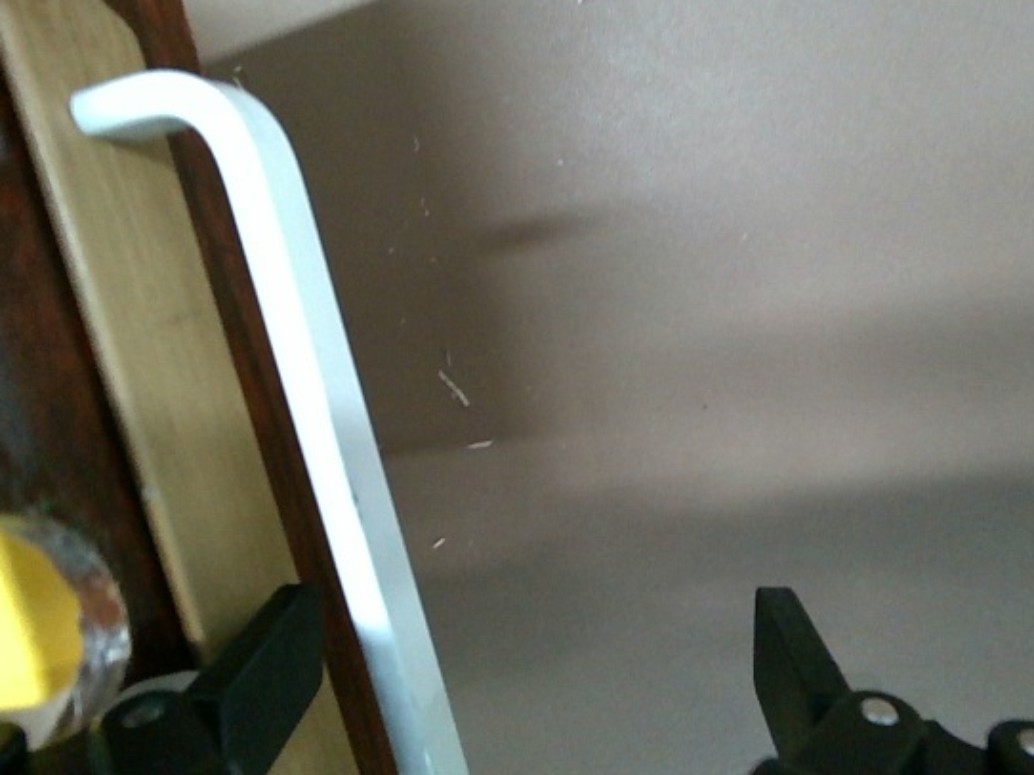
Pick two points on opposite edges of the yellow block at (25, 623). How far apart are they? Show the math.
Real size: about 2.6 cm
Edge pixels: (25, 543), (25, 707)
Apparent size = 707 - 543 = 164 px
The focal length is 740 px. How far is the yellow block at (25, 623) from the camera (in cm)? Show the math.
Depth = focal length * real size / apparent size = 740 * 2.6 / 164 = 11.7 cm
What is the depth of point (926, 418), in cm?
24.5
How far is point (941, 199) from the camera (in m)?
0.231
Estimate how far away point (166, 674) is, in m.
0.132
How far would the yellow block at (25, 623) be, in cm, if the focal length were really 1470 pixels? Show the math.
Depth = focal length * real size / apparent size = 1470 * 2.6 / 164 = 23.3 cm
